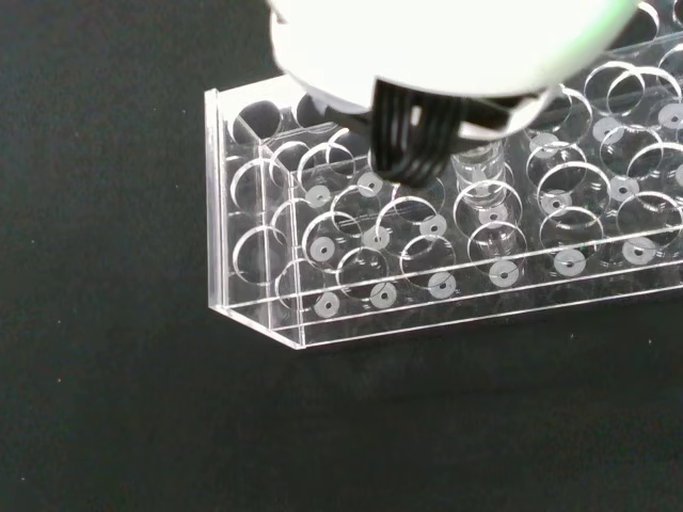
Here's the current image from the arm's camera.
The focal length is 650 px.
What is the depth value of point <281, 356>? Approximately 269 millimeters
What's the depth of point <143, 81> in this frame? Approximately 334 millimeters
What's the camera depth reading for point <645, 144>? Approximately 247 millimeters
How far away from the viewer does point <608, 91> sit? Approximately 255 millimeters
Camera-to-point <661, 465> range? Approximately 219 millimeters
Checking: how far is point <284, 441> from my camera right now? Approximately 258 millimeters
How far would I have to move to get from point <376, 415> to point <281, 356> in a straight line? Approximately 47 millimeters
